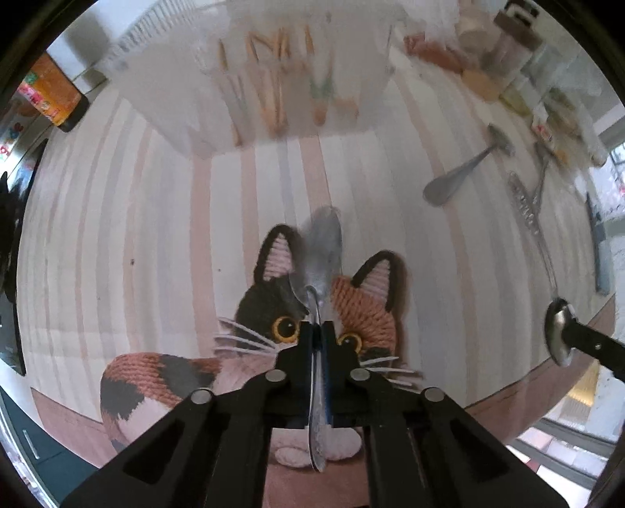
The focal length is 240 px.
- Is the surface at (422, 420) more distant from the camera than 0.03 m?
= yes
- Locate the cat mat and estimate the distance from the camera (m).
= (351, 305), 0.139 m
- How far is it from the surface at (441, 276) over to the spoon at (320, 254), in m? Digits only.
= 0.082
